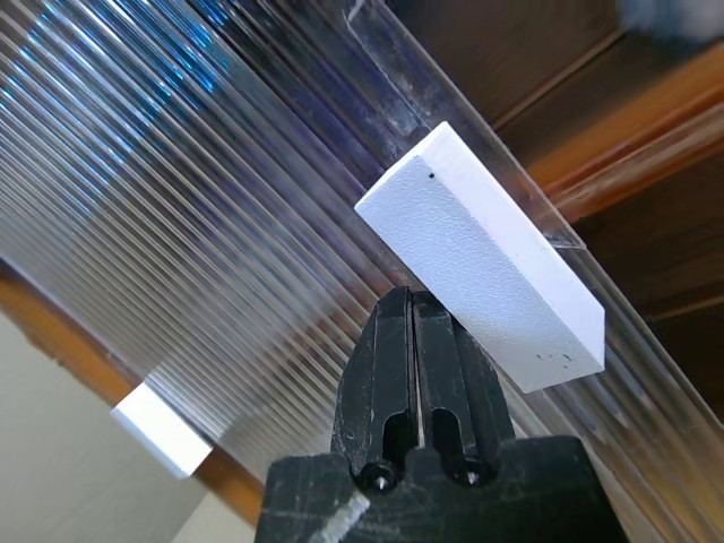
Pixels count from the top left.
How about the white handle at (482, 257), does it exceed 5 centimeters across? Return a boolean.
False

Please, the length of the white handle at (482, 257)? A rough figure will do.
6 centimeters.

